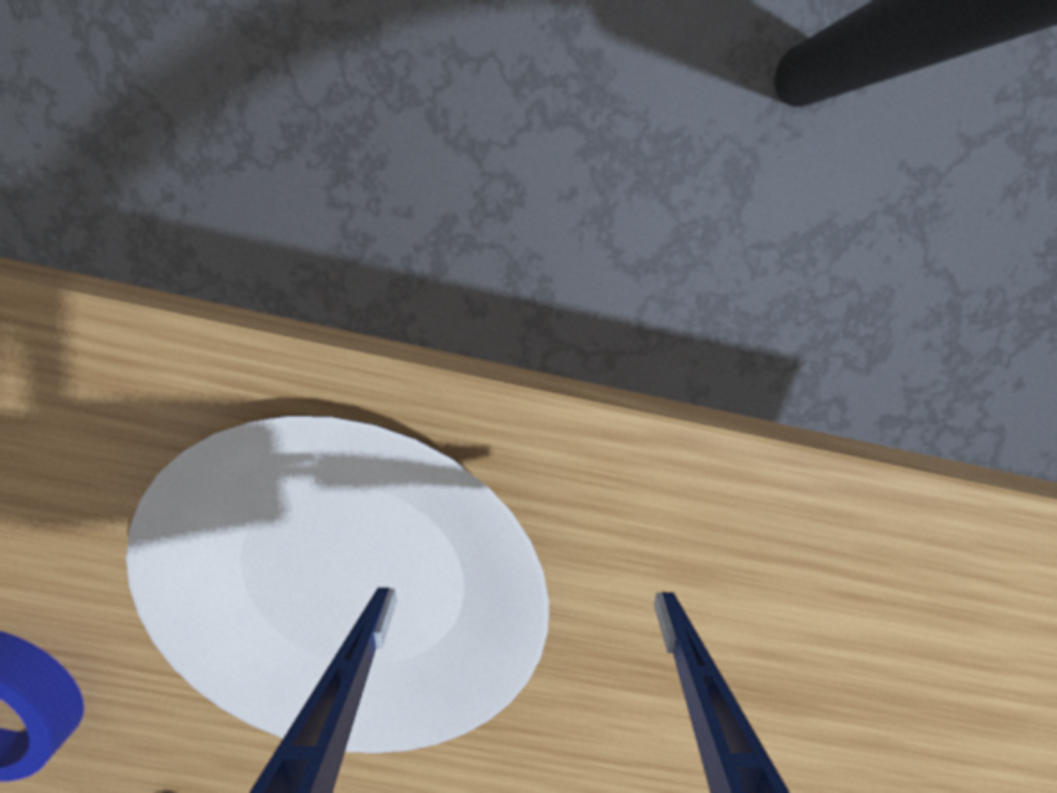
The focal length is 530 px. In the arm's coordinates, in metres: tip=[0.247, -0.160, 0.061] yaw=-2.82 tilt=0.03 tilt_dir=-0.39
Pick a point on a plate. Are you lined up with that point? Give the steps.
Plate: pixel (307, 560)
Where the gripper would land: (533, 443)
Offset right in the picture ≈ -0.119 m
Offset up in the picture ≈ -0.070 m
Picture right, in the arm's axes = (cos(yaw), sin(yaw)) = (cos(-2.82), sin(-2.82)) = (-0.949, -0.316)
Picture up, in the arm's axes = (-sin(yaw), cos(yaw)) = (0.316, -0.949)
Move = offset right × picture right + offset up × picture up = -0.119 × (-0.949, -0.316) + (-0.070) × (0.316, -0.949) = (0.091, 0.104) m
New position = tip + move = (0.247, -0.160) + (0.091, 0.104) = (0.338, -0.056) m
Distance to move = √(0.091² + 0.104²) = 0.138 m
Lined up (within 0.02 m)? 0.138 ≥ 0.02, so no
